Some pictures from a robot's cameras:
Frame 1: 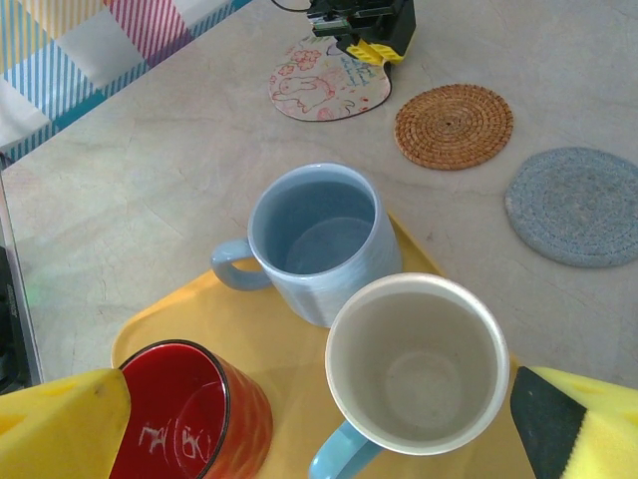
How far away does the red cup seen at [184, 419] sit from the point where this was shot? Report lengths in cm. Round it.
29cm
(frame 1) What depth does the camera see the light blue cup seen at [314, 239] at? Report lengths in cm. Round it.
34cm
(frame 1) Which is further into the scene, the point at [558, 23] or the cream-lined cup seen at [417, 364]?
the point at [558, 23]
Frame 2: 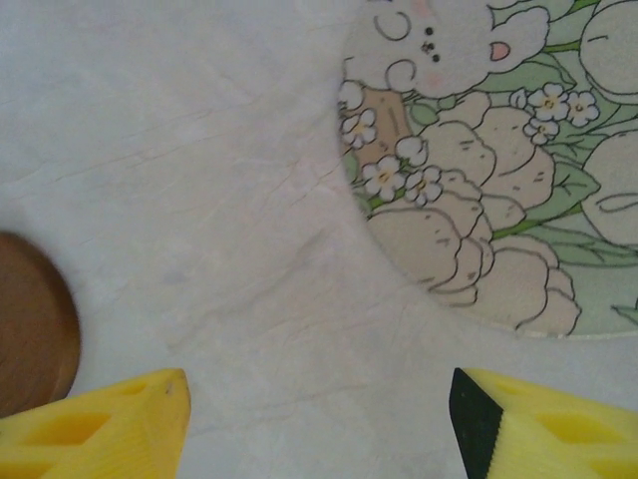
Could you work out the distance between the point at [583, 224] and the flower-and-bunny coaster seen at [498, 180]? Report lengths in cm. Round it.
4cm
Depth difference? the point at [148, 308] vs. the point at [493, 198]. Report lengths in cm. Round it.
3cm
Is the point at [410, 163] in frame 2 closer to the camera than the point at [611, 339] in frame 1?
yes
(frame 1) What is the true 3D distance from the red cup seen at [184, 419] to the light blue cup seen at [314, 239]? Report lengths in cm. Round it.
17cm
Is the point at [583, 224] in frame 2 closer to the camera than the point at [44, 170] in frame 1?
yes
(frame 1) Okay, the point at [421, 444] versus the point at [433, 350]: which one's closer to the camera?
the point at [421, 444]
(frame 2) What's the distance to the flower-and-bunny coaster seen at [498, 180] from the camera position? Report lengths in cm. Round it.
16cm
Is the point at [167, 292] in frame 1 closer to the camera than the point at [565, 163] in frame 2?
no
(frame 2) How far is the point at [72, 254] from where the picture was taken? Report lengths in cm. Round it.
20cm
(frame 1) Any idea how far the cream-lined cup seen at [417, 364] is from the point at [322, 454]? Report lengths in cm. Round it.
11cm
